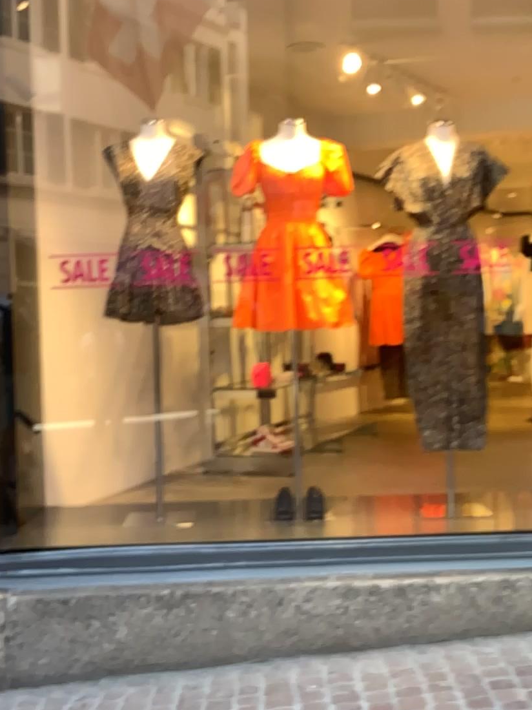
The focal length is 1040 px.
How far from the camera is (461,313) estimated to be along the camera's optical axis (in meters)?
4.47

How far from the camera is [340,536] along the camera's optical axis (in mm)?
4182

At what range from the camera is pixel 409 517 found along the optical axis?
4.44 m

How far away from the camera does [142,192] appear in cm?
443

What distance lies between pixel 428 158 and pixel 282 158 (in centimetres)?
64

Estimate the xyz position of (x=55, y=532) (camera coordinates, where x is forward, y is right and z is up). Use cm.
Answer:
(427, -85, -72)

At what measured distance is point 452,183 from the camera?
175 inches

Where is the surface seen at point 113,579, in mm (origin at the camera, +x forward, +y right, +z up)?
(4006, -580, -857)

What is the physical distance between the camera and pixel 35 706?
12.2 ft

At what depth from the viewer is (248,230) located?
4.40 metres

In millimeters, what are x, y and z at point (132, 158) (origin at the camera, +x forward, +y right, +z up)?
(4424, -561, 830)

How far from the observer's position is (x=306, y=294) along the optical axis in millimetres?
4375

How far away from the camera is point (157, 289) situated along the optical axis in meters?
4.16
